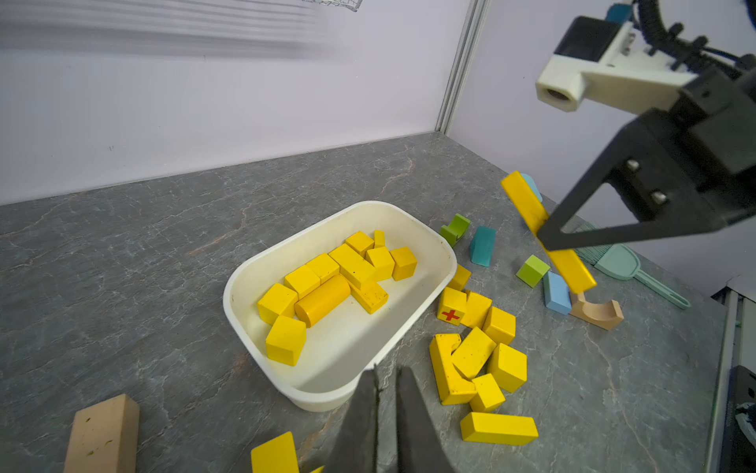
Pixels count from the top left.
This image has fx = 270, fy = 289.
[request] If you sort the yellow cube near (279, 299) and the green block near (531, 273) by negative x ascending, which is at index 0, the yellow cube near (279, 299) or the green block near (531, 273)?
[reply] the green block
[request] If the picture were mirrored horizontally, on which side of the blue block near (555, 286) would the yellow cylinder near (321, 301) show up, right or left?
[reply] right
